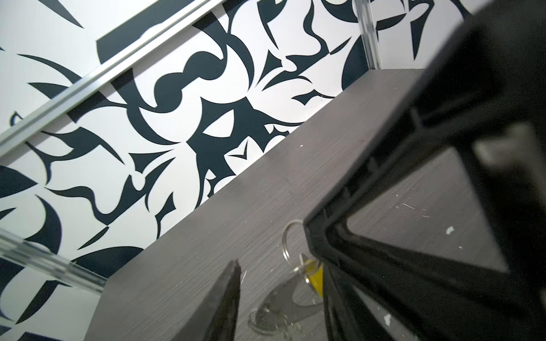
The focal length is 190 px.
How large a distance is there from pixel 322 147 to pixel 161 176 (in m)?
0.499

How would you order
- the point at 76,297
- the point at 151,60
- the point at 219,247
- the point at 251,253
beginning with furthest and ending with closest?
the point at 76,297
the point at 151,60
the point at 219,247
the point at 251,253

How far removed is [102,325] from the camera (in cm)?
46.6

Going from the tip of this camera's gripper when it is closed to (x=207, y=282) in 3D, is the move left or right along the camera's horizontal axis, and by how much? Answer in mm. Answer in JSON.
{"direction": "left", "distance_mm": 151}

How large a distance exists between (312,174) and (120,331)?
0.547m

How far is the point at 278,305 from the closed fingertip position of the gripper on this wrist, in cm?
25.5

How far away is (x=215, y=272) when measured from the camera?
407 mm

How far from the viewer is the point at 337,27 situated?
0.658 meters

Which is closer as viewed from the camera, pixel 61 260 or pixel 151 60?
pixel 151 60

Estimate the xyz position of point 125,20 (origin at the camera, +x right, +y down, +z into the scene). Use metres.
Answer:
(-0.367, -0.315, 0.450)

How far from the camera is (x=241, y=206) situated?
1.716 feet

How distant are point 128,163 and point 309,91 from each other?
617 millimetres

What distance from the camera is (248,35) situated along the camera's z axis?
56.2cm

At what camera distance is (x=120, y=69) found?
0.453 m

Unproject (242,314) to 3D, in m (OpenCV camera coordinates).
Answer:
(-0.062, 0.236, 0.315)

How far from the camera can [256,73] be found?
1.991 feet

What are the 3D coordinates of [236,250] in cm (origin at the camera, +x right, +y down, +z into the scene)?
(-9.7, 18.1, 42.1)

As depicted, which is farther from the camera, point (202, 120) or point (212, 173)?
point (212, 173)

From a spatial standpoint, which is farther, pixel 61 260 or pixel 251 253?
pixel 61 260

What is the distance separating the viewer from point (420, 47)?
58.5 cm

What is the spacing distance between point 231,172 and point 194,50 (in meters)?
0.363

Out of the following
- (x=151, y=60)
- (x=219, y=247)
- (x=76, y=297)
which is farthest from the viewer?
(x=76, y=297)

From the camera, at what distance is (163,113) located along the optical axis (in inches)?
21.50

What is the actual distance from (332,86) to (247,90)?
1.068 feet

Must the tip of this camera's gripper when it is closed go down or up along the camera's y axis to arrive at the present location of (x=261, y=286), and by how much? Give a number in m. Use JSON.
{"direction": "down", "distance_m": 0.152}

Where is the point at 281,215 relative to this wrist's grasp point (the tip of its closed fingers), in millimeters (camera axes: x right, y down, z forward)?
(4, 59, 332)

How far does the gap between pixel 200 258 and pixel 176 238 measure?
6.40 inches
